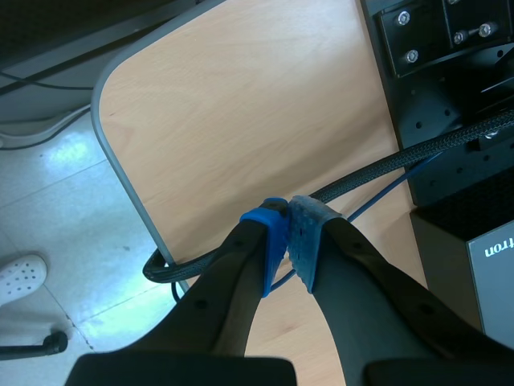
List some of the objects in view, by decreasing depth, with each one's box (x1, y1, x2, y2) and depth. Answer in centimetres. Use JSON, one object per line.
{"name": "white clog shoe", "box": [0, 255, 47, 306], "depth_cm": 95.8}
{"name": "black perforated metal plate", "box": [362, 0, 514, 206], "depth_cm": 27.9}
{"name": "black metal box", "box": [411, 169, 514, 347], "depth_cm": 25.0}

